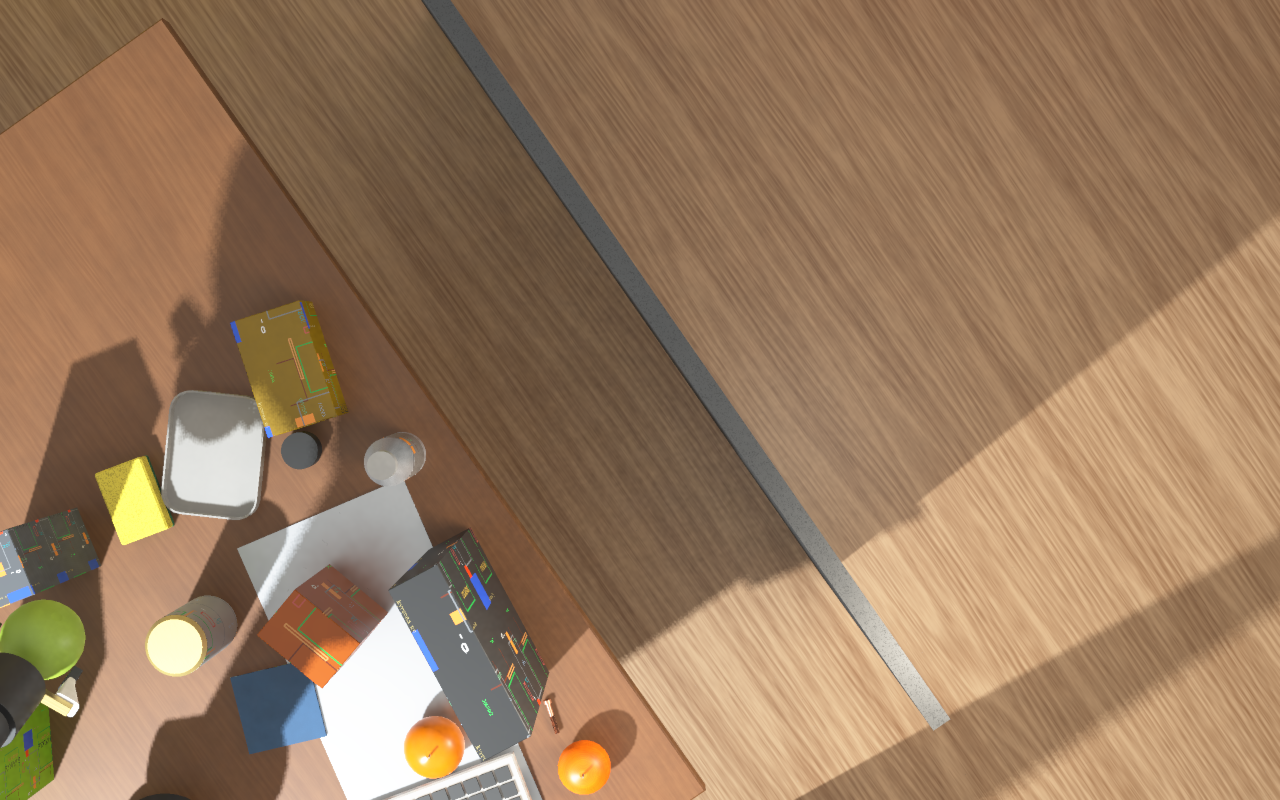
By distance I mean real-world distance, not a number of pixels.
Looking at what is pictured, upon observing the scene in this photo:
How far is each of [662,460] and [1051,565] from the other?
641 millimetres

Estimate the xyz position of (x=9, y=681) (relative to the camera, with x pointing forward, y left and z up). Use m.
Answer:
(1.328, 0.577, -0.258)

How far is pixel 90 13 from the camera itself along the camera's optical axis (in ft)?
7.471

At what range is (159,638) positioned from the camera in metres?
1.532

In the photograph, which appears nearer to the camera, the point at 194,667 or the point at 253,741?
the point at 194,667

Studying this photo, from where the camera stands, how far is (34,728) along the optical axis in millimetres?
1619

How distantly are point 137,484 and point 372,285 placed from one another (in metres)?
0.741

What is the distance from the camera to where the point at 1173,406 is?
229.8 centimetres

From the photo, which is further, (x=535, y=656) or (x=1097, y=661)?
(x=1097, y=661)

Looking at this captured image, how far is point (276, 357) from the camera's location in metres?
1.576

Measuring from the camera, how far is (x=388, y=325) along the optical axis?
7.537 feet

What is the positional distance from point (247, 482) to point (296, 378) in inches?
5.98

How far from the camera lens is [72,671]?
141.0cm

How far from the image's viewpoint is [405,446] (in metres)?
1.547

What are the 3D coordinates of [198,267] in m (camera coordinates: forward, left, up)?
(1.636, 0.497, 0.149)

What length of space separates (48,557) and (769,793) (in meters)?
1.243

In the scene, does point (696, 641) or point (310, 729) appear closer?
point (310, 729)
